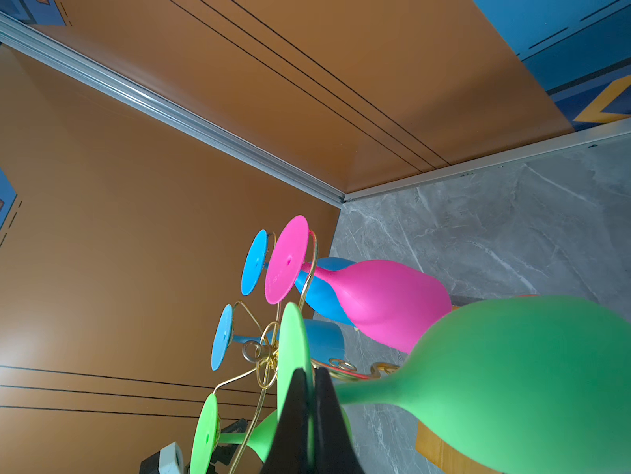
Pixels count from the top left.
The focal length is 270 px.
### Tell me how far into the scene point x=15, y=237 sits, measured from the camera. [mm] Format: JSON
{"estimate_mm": 559}

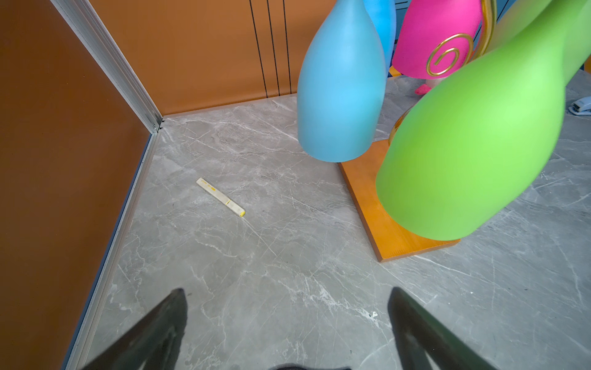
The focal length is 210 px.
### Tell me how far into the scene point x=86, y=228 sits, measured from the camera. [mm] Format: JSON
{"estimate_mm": 373}

